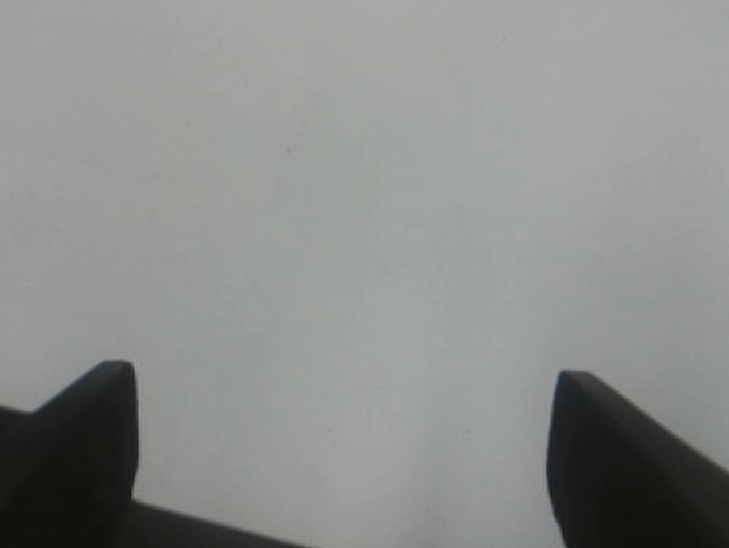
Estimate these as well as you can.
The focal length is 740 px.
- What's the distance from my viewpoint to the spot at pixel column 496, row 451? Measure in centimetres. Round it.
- 35 centimetres.
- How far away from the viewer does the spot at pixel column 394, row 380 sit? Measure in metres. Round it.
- 0.36 metres.
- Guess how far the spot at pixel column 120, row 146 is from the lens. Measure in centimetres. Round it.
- 40 centimetres.
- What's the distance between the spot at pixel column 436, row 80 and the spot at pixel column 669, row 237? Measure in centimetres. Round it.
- 16 centimetres.
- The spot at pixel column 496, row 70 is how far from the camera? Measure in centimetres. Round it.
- 44 centimetres.
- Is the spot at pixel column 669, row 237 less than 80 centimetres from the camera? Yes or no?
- Yes.
